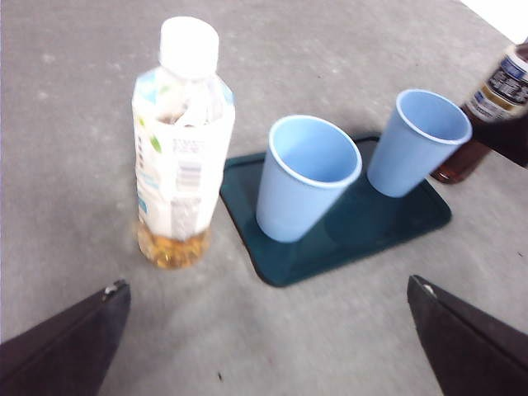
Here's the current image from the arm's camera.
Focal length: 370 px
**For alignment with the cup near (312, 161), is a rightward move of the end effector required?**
Yes

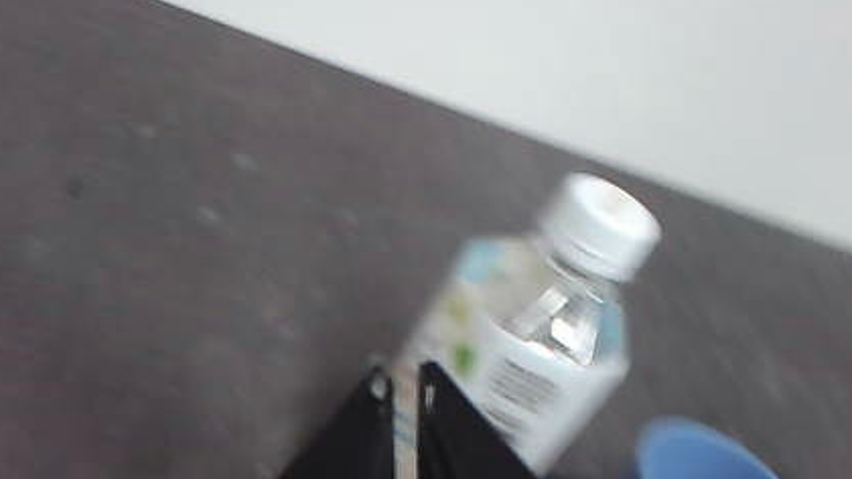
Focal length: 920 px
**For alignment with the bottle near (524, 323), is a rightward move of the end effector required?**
Yes

